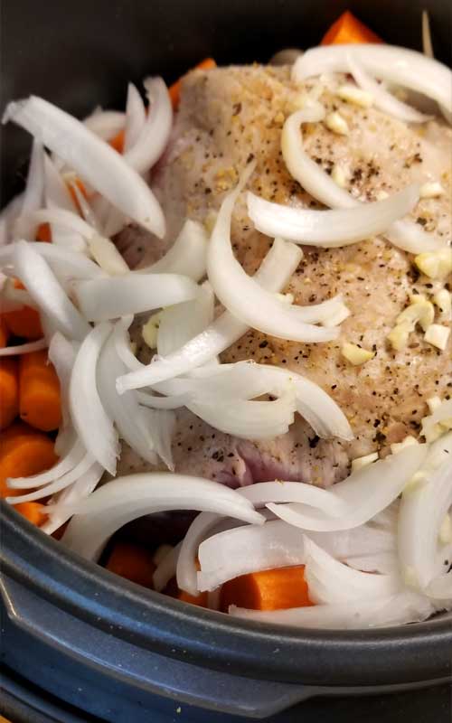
Now find how far the onion slice at pixel [146, 502] is from the orange carrot piece at pixel [267, 590]. Roughly is fine. -> 53 mm.
the depth at the orange carrot piece at pixel [267, 590]? Roughly is fine. -> 413 mm.
Depth of the sliced white onion at pixel [348, 614] from the viewer? Roughly is fine. -> 402 mm.
